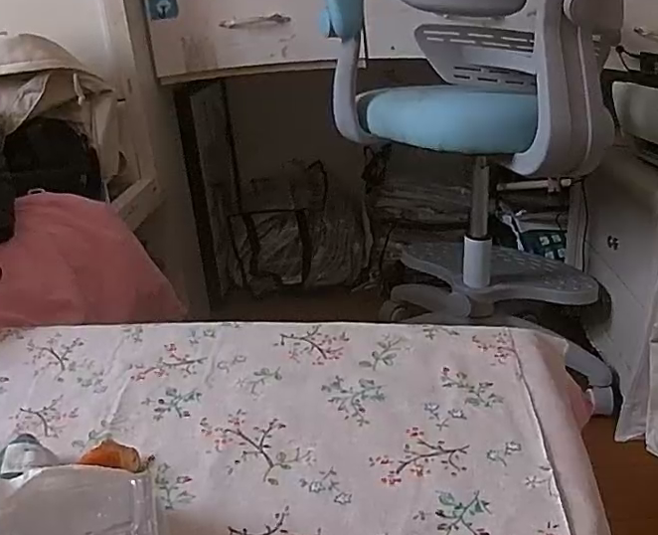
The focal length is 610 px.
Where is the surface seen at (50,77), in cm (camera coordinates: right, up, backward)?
(-47.4, 36.2, -97.9)

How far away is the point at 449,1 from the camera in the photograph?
2.478 feet

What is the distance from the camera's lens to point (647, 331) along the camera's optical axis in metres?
0.903

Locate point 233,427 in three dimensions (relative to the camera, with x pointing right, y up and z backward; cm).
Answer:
(-6.2, -10.4, -38.8)

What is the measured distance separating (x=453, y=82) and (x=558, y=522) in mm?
664

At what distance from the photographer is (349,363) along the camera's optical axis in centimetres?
45.1

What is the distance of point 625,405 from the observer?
0.973 m

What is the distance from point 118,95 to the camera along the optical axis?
1097 mm

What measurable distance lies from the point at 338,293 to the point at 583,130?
885 mm

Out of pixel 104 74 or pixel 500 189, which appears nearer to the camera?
pixel 104 74

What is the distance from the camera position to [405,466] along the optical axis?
34.5 centimetres

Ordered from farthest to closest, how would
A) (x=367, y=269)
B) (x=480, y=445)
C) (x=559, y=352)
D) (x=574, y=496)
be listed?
(x=367, y=269) → (x=559, y=352) → (x=480, y=445) → (x=574, y=496)

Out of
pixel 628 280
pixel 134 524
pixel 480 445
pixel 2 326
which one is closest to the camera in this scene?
pixel 134 524

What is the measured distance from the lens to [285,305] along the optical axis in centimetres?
148.9

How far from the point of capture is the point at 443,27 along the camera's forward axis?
2.597ft

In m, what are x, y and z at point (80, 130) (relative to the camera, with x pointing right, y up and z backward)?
(-0.449, 0.272, -1.063)

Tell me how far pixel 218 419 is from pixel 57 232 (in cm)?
43.8

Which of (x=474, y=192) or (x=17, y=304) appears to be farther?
(x=474, y=192)

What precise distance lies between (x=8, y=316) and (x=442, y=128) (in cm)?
59.4

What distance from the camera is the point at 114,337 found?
50.3cm

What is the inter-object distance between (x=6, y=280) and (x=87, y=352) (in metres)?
0.197

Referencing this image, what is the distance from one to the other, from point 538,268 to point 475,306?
207 mm

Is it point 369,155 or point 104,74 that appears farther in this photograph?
point 369,155
